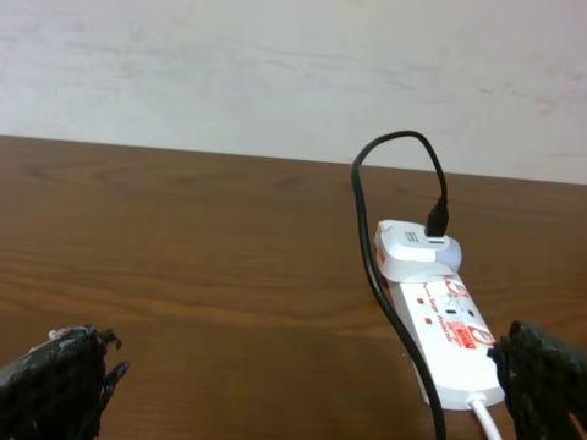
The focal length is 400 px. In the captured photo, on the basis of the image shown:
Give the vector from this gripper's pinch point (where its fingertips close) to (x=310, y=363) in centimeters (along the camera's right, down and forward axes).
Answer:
(1.2, 7.2, 20.0)

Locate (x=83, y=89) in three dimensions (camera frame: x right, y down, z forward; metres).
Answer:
(-0.302, -0.188, 0.569)

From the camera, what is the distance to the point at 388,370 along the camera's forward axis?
0.963 ft

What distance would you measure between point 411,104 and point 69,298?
49.9 centimetres

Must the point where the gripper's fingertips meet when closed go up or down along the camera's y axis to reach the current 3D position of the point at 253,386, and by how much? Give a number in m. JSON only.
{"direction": "down", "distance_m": 0.081}

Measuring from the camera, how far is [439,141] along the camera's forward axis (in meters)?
0.61

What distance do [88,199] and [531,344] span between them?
0.49 meters

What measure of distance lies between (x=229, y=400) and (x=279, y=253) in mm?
170

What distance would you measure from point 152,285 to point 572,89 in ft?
2.05

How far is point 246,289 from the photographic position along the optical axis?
360 millimetres

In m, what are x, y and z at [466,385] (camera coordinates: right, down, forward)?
(0.118, 0.113, 0.269)

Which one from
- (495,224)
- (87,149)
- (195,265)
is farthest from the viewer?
(87,149)

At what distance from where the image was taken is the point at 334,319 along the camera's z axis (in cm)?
33.5

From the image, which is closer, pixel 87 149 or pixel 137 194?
pixel 137 194

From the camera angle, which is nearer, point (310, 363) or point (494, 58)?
point (310, 363)

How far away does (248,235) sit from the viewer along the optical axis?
1.418 feet

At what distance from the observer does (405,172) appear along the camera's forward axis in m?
0.62

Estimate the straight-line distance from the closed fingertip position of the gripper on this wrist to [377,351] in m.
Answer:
0.23

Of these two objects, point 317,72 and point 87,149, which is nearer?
point 317,72

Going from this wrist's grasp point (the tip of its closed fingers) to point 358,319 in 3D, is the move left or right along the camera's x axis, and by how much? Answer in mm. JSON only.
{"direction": "right", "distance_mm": 56}

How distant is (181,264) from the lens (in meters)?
0.38

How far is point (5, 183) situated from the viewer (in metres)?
0.49

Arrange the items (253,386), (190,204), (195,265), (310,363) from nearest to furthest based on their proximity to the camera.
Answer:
(253,386)
(310,363)
(195,265)
(190,204)

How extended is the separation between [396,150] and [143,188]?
0.38 m

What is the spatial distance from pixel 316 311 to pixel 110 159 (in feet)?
1.32

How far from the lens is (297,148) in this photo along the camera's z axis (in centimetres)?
61.8

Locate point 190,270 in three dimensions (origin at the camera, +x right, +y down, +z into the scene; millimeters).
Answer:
(-97, 48, 375)
